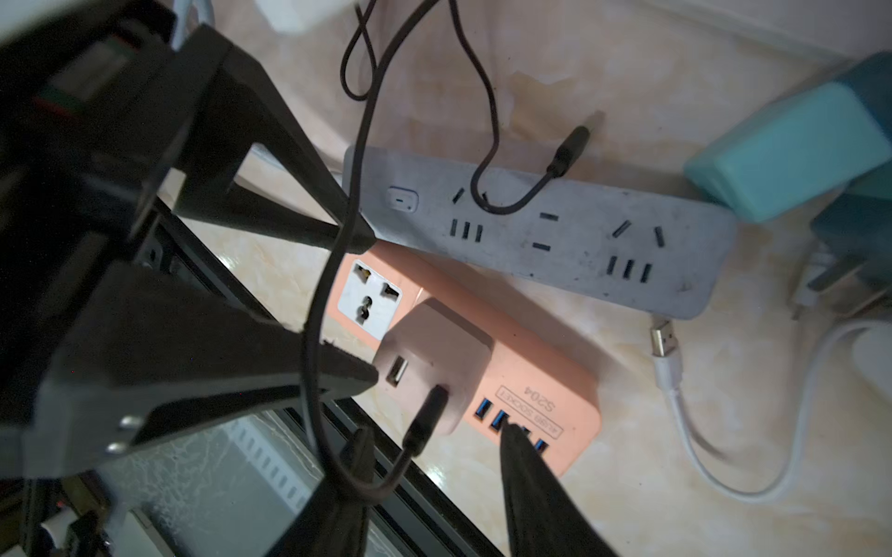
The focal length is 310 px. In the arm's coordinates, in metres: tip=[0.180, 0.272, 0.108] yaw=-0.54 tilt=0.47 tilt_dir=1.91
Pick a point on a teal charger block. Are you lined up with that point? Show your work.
Teal charger block: pixel (803, 149)
Spot straight below the gripper: (460, 408)
Error right in the picture ~ 0.099 m
Error up in the picture ~ 0.084 m
Picture right, in the arm's axes = (cos(yaw), sin(yaw)) = (cos(-0.54), sin(-0.54)) = (0.858, -0.514)
Picture up, in the arm's axes = (-sin(yaw), cos(yaw)) = (0.514, 0.858)
Move = error right * picture right + error up * picture up = 0.099 * (0.858, -0.514) + 0.084 * (0.514, 0.858) = (0.128, 0.021) m
New position = tip + move = (0.180, 0.272) + (0.128, 0.021) = (0.308, 0.293) m
Distance to move = sqrt(0.128**2 + 0.021**2) = 0.130 m
Lined up (within 0.02 m)? 0.130 >= 0.02, so no
